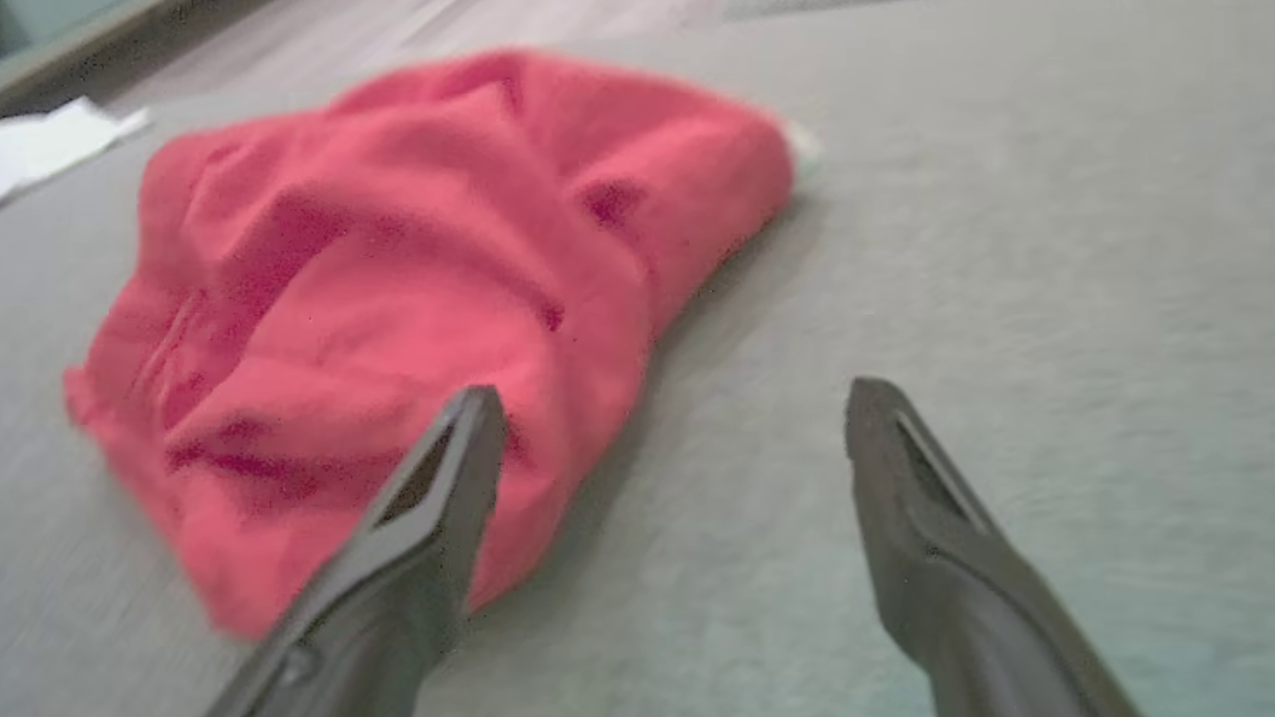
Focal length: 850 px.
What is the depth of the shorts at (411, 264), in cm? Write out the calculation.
Actual span ≈ 13.6 cm
Edges: (192, 581), (556, 56)
Apparent span = √((556 - 192)² + (581 - 56)²) = 639 px
Depth = focal length · actual span / apparent span = 850 · 13.6 / 639 = 18.1 cm
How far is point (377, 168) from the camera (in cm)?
17.1
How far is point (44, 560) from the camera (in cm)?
21.0
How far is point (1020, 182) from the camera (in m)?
0.22
